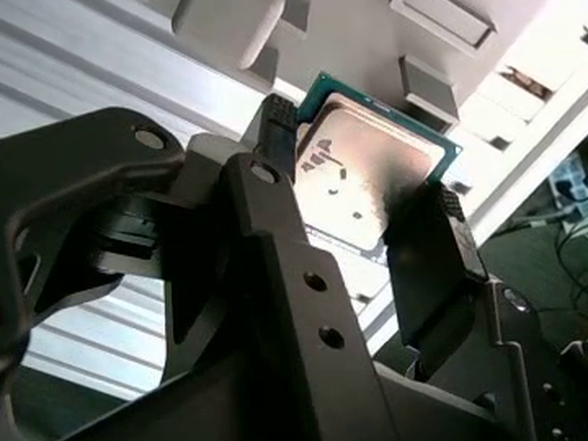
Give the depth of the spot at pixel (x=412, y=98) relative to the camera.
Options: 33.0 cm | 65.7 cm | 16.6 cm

33.0 cm

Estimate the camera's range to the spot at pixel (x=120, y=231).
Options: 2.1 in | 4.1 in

4.1 in

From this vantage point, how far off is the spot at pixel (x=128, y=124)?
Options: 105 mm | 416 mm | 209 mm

105 mm

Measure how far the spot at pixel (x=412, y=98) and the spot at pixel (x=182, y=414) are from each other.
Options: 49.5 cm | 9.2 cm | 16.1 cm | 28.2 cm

28.2 cm

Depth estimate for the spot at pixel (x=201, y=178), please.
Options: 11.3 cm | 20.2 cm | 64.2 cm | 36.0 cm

11.3 cm

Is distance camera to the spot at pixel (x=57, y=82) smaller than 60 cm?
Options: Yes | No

Yes

